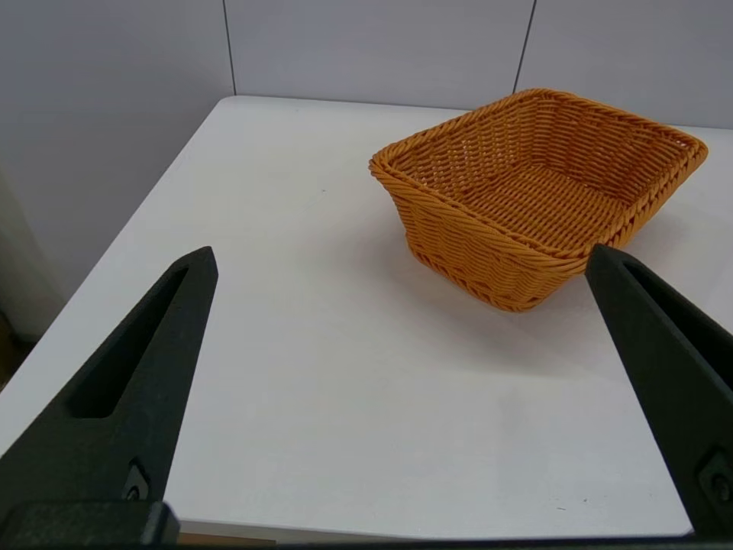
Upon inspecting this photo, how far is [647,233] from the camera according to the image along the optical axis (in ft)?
1.655

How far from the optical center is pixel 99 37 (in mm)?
668

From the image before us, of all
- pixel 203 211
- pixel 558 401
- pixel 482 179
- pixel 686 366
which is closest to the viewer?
pixel 686 366

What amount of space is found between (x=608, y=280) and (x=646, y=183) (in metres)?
0.461

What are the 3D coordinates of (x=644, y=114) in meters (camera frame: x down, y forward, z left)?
(-0.241, 0.736, -0.420)

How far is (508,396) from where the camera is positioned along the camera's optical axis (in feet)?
1.111

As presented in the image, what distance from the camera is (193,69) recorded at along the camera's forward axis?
2.283ft

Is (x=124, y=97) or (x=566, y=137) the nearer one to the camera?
(x=566, y=137)

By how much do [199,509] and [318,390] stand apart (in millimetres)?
101

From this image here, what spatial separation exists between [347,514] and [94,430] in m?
0.230

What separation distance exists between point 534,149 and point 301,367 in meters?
0.401

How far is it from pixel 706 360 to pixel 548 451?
0.248 meters

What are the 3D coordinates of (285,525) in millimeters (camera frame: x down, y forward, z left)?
(135, 263, 43)

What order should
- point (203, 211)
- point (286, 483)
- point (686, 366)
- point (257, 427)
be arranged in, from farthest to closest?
point (203, 211), point (257, 427), point (286, 483), point (686, 366)

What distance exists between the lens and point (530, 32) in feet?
2.162

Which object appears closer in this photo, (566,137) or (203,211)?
(203,211)

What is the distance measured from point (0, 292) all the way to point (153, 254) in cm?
88.7

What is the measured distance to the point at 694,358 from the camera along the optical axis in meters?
0.082

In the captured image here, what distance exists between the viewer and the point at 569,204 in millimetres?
527

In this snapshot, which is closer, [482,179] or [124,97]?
[482,179]

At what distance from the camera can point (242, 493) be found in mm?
275

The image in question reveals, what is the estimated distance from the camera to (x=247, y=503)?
0.272 meters

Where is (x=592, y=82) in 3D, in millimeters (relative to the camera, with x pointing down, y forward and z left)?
(-276, 704, -326)
